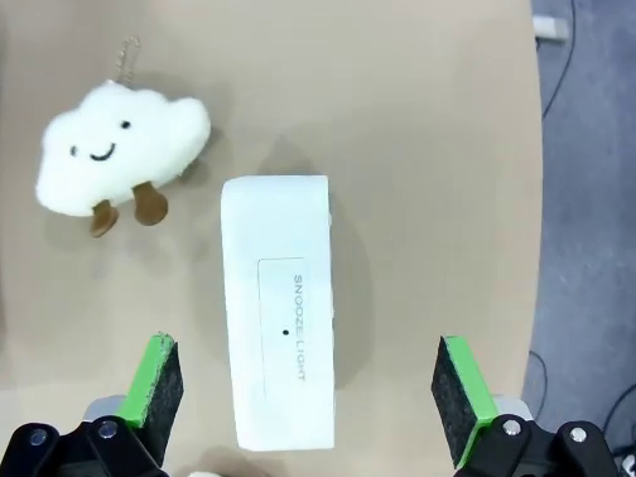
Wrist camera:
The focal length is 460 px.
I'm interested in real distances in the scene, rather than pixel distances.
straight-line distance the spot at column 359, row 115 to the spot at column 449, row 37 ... 0.073 m.
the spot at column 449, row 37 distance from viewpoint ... 0.241 m.
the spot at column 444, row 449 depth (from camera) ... 0.271 m.
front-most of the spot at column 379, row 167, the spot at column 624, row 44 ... The spot at column 379, row 167.
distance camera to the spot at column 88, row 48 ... 0.256 m.
